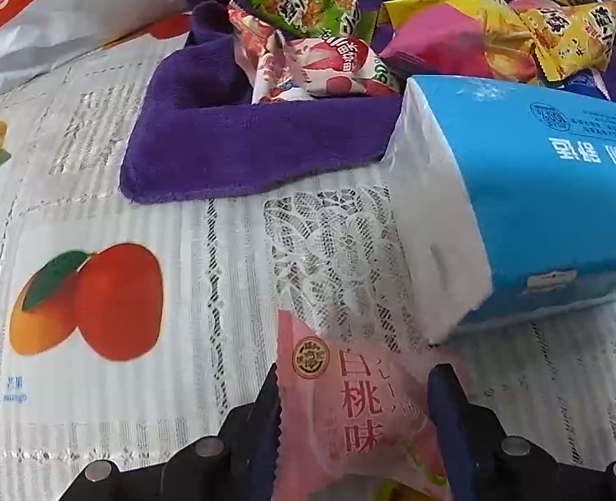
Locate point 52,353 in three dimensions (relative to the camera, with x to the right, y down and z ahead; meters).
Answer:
(-0.108, 0.039, 0.129)

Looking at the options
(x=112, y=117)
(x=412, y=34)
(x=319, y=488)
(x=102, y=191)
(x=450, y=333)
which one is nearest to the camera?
(x=319, y=488)

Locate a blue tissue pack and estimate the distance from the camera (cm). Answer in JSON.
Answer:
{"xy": [566, 192], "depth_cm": 9.5}

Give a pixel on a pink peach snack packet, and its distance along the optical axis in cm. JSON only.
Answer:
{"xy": [360, 416], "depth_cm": 10.0}

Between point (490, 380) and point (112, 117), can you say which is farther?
point (112, 117)

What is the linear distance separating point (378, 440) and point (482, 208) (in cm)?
7.1

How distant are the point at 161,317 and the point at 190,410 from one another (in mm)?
37

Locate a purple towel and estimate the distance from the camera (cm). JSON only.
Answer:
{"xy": [218, 124], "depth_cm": 14.3}

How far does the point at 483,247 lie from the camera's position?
0.089 metres

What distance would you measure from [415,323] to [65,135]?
22.3 centimetres

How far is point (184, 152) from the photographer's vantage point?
150 mm

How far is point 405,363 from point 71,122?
23.6cm

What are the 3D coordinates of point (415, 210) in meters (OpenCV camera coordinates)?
(0.039, -0.015, 0.136)

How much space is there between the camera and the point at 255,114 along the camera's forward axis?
0.470ft

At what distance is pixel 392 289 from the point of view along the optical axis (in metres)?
0.143

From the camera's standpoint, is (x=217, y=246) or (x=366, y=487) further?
(x=217, y=246)

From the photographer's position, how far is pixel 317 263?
150 mm

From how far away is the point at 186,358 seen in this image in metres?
0.130

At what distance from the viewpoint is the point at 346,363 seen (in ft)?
0.350

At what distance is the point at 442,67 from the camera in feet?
0.498
